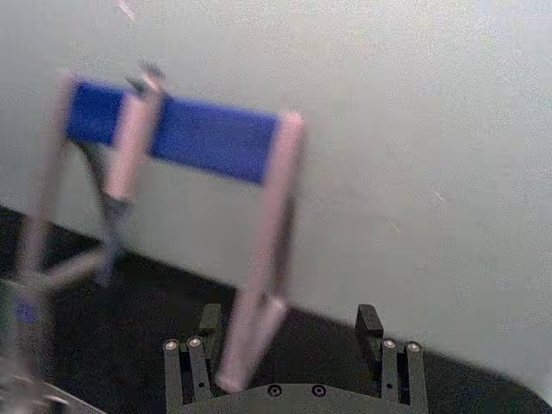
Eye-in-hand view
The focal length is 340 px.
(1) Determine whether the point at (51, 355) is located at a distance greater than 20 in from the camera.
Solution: no
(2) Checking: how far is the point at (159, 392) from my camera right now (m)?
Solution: 0.334 m
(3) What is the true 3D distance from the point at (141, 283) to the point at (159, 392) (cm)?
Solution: 19.2 cm
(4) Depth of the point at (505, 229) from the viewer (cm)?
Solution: 38.7 cm
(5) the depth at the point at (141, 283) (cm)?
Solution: 49.2 cm
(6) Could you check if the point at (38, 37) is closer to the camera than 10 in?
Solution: no
